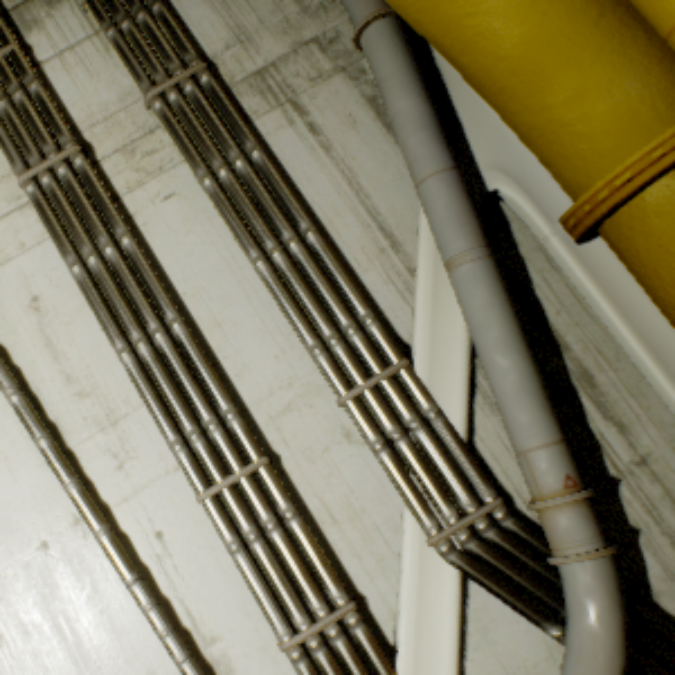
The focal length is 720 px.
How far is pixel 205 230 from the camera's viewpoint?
422 centimetres

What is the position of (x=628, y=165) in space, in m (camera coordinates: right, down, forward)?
(1.24, -0.75, 3.53)

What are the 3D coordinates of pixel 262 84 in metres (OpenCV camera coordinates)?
(-0.50, -1.56, 4.51)

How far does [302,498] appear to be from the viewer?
3.86m

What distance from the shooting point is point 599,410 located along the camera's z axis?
415cm

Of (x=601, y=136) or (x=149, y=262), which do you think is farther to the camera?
(x=149, y=262)

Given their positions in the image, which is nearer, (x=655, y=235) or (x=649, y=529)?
(x=655, y=235)

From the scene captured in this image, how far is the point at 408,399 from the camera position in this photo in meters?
3.94

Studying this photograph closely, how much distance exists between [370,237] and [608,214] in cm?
122

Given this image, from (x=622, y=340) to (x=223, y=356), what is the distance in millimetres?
2139

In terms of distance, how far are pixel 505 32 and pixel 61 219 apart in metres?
2.50

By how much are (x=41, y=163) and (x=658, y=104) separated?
3.17 metres

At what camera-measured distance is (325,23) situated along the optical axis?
183 inches

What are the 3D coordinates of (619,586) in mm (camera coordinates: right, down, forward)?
(1246, 1149, 3566)

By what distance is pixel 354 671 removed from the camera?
353cm

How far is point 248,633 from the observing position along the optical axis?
3.65 metres

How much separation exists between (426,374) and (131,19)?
2.83 metres

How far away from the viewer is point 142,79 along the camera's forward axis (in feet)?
14.1

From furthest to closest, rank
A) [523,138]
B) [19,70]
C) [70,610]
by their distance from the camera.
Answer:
[19,70] → [523,138] → [70,610]

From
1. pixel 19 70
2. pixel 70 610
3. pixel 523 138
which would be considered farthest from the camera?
pixel 19 70

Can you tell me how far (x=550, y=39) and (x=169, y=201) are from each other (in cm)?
212

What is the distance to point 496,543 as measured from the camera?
3779 millimetres

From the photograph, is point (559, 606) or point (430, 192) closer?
point (559, 606)
